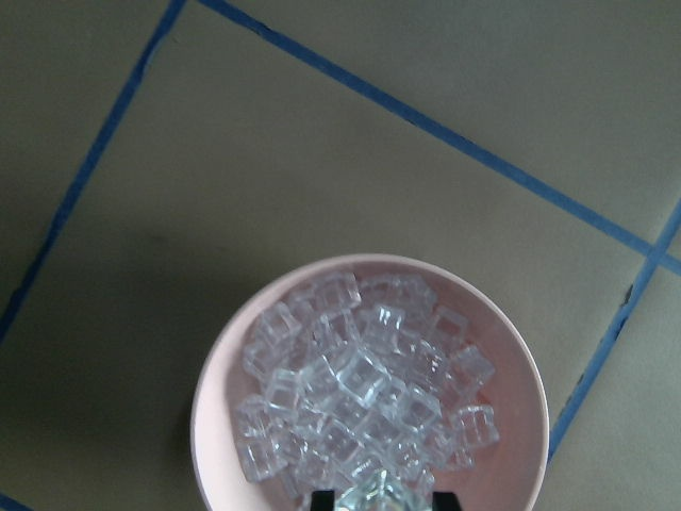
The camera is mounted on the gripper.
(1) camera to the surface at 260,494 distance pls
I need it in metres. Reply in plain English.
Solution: From where the picture was taken, the surface at 260,494 is about 0.325 metres away.
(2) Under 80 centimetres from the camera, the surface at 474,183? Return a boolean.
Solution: True
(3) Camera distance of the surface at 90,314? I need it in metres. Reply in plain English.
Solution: Looking through the camera, the surface at 90,314 is about 0.400 metres away.
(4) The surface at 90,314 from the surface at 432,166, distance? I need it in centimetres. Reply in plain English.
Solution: The distance separating the surface at 90,314 and the surface at 432,166 is roughly 30.4 centimetres.
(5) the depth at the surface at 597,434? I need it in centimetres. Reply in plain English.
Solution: From the lens, the surface at 597,434 is about 40.1 centimetres away.
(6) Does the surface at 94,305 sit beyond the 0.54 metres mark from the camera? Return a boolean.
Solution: False
